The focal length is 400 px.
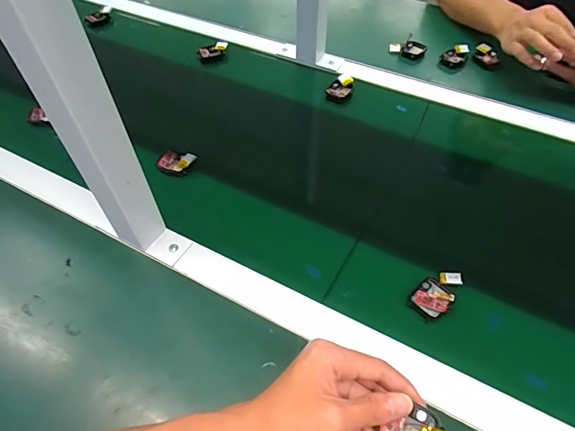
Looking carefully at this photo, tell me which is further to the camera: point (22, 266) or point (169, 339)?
point (22, 266)

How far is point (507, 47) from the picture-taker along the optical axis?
2.086ft

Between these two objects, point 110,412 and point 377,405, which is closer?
point 377,405

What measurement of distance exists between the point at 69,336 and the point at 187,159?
0.25 metres

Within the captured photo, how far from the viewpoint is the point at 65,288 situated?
427 mm

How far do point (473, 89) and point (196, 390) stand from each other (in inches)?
25.08

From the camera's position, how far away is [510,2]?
673 millimetres

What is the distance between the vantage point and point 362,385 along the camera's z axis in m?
0.33

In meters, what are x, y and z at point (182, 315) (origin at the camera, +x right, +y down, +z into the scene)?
(-0.108, 0.103, 0.406)

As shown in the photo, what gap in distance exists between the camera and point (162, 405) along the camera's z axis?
0.36 m

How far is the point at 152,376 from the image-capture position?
371 millimetres

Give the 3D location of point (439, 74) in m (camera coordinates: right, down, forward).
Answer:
(0.263, -0.244, 0.686)

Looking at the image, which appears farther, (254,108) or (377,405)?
(254,108)

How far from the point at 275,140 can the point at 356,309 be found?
0.45m

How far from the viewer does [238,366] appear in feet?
1.27

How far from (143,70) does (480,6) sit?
1.964 ft

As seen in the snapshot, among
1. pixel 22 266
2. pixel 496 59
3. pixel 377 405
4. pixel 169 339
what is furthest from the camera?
pixel 496 59

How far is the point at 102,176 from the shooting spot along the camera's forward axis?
359mm

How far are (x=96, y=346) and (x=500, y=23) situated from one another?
0.76 metres

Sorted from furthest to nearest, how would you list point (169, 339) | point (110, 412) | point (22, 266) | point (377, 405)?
point (22, 266) → point (169, 339) → point (110, 412) → point (377, 405)

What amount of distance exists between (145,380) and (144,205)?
6.83 inches

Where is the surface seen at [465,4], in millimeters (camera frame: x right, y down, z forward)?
(334, -396, 741)

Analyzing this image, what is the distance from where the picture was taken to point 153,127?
584mm
